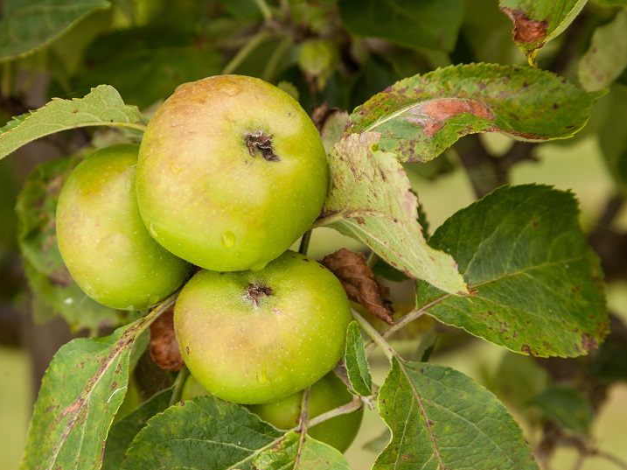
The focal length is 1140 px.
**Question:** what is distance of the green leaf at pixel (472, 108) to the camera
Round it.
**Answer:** 41cm

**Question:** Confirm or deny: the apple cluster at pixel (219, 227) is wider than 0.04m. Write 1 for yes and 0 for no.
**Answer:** 1

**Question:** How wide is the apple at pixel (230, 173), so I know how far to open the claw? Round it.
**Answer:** 7cm

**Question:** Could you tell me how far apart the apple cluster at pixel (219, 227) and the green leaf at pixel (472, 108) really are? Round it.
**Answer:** 10cm

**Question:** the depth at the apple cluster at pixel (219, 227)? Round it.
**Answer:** 39cm

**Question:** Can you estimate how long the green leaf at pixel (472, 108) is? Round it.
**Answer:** 9cm

